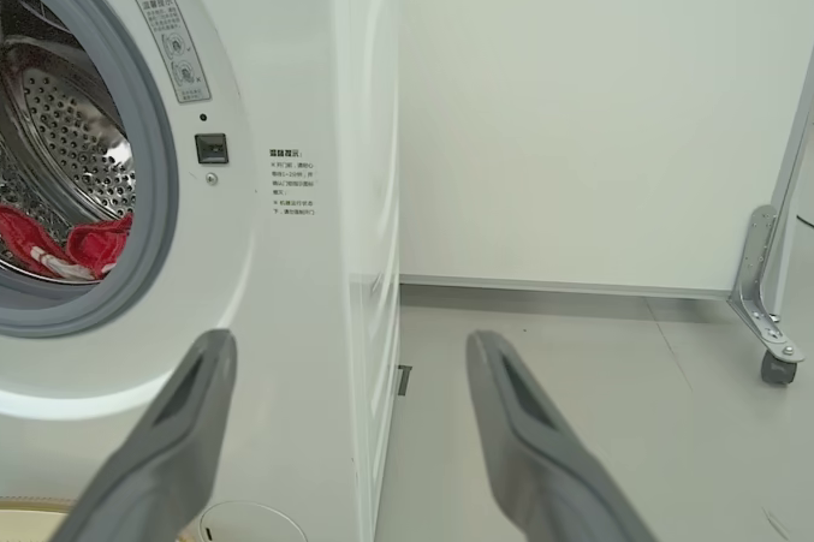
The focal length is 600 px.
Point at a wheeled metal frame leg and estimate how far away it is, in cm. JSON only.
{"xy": [779, 364], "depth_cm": 80.0}
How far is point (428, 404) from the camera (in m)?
0.826
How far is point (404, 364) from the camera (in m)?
0.902
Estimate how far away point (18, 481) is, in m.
0.549
